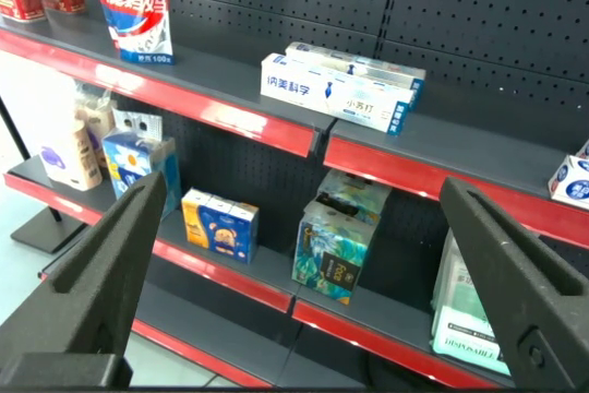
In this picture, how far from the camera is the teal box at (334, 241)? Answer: 658 mm from the camera.
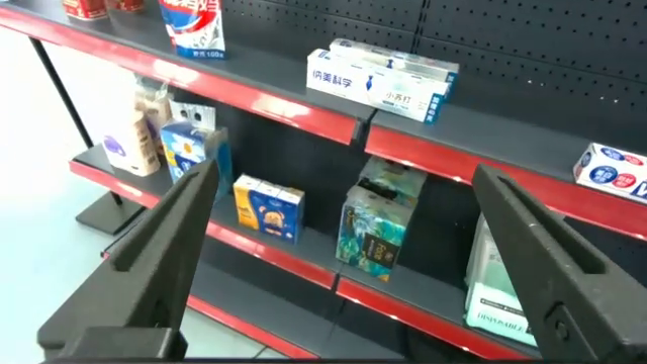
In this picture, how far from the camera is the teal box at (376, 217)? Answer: 651 mm from the camera.
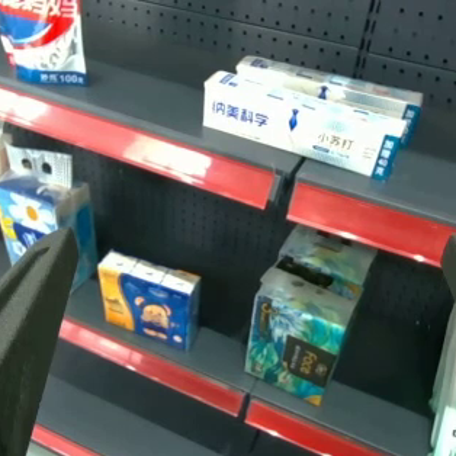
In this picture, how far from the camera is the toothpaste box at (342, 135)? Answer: 498 mm from the camera.
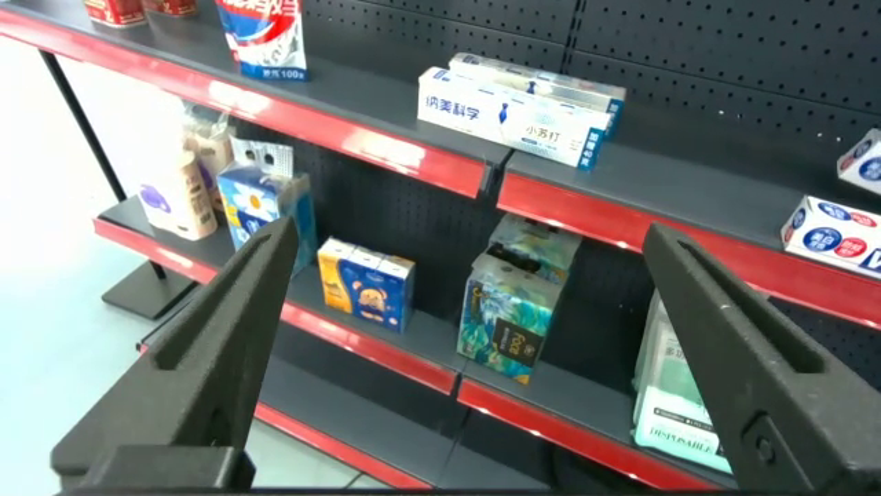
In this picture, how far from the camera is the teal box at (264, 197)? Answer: 765 mm from the camera.
